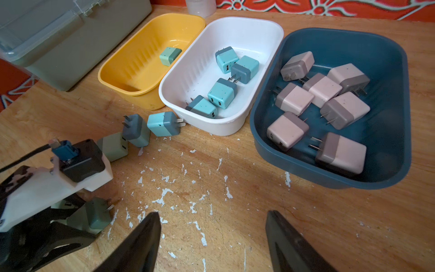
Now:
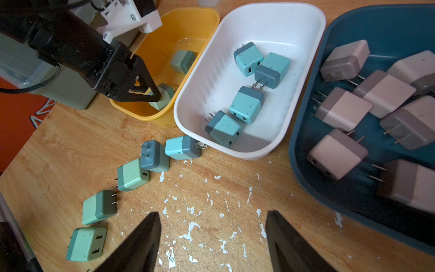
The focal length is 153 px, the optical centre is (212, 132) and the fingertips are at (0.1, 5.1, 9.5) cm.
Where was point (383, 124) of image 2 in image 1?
[322, 111]
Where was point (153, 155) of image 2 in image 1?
[135, 126]
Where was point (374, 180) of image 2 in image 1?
[314, 148]
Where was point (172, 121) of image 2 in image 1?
[156, 99]
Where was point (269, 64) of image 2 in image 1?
[243, 63]
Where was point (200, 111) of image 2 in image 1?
[183, 97]
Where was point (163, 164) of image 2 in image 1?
[143, 137]
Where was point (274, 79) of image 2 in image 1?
[245, 75]
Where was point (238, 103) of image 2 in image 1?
[215, 90]
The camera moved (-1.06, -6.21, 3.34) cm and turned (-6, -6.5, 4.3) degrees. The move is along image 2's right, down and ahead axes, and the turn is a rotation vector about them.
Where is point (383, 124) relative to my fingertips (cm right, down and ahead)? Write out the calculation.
Match in image 1: (322, 111)
Lens distortion: small
Corrected for the turn = (322, 111) rotated by (6, 6.5, -4.3) degrees = (351, 81)
Disparity in y = 81 - 124 = -43 px
Pixels from centre = 81 - 132 = -51 px
Depth = (focal length * move down - pixels from centre * move ahead) / disparity = (153 * (-6.21) - (-51) * 3.34) / (-43) = (-950.13 - (-170.34)) / (-43) = -779.79 / (-43) = 18.1 cm
Right of the camera ~ 20.4 cm
Down from the camera ~ -0.9 cm
Offset = (right, down, depth) - fingertips = (20.4, -0.9, 18.1) - (0.1, 5.1, 9.5) = (20.3, -6.0, 8.6) cm
If I closed now, would that point be between the fingertips? no
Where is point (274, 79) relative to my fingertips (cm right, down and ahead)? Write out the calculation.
Match in image 1: (245, 75)
Lens distortion: small
Corrected for the turn = (245, 75) rotated by (6, 6.5, -4.3) degrees = (260, 51)
Disparity in y = 51 - 79 = -28 px
Pixels from centre = 51 - 132 = -81 px
Depth = (focal length * move down - pixels from centre * move ahead) / disparity = (153 * (-6.21) - (-81) * 3.34) / (-28) = (-950.13 - (-270.54)) / (-28) = -679.59 / (-28) = 24.3 cm
Right of the camera ~ 9.7 cm
Down from the camera ~ -7.8 cm
Offset = (right, down, depth) - fingertips = (9.7, -7.8, 24.3) - (0.1, 5.1, 9.5) = (9.6, -12.9, 14.8) cm
If I closed now, would that point be between the fingertips? no
